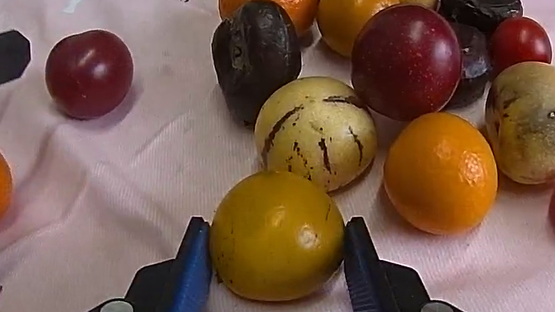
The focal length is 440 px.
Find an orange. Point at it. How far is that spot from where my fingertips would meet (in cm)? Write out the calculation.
Where the fingertips would meet: at (283, 240), depth ≈ 12.9 cm
Orange: at (440, 172), depth ≈ 11.8 cm
Ahead = object depth - fingertip depth = 11.8 - 12.9 = -1.1 cm
Right of the fingertips ≈ 4.4 cm
Down from the fingertips ≈ -2.2 cm
Total distance = sqrt(ahead^2 + right^2 + down^2) = sqrt((-1.1)^2 + 4.4^2 + (-2.2)^2) = 5.0 cm
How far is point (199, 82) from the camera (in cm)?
20.0
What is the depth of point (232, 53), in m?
0.166
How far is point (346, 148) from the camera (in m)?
0.136
